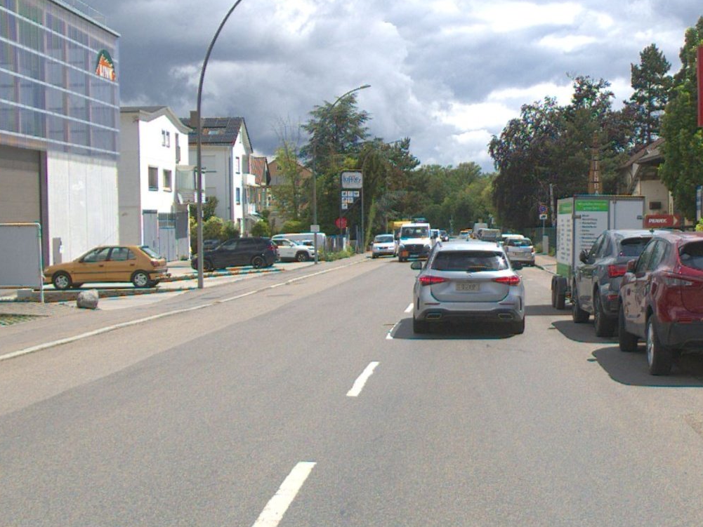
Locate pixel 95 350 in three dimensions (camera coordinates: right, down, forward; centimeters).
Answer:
(-387, 126, 1792)

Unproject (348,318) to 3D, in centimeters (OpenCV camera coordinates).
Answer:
(-4, 103, 2254)

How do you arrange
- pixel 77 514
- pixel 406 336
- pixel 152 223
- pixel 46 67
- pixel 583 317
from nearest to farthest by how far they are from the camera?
pixel 77 514, pixel 406 336, pixel 583 317, pixel 46 67, pixel 152 223

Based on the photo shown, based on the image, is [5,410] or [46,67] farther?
[46,67]

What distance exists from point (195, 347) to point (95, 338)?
3.61 metres

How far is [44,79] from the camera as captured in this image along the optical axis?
53356mm

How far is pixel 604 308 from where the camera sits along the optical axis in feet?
57.3

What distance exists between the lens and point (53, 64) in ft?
177

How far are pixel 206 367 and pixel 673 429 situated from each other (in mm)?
6931

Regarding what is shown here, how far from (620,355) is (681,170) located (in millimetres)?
28069

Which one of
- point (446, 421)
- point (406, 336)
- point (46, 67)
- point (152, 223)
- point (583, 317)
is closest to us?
point (446, 421)

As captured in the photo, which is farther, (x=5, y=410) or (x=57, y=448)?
(x=5, y=410)

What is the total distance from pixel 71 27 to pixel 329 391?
4858 centimetres

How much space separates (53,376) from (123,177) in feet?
200

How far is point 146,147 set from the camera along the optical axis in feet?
246

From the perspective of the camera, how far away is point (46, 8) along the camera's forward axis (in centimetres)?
5321

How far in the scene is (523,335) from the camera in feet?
58.4

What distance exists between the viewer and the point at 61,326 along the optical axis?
2241cm

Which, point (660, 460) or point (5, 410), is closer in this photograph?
point (660, 460)

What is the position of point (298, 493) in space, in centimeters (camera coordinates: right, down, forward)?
(-31, 134, 705)

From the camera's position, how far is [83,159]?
58.2m

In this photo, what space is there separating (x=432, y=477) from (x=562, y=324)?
13.3m

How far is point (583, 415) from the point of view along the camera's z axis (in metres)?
10.1
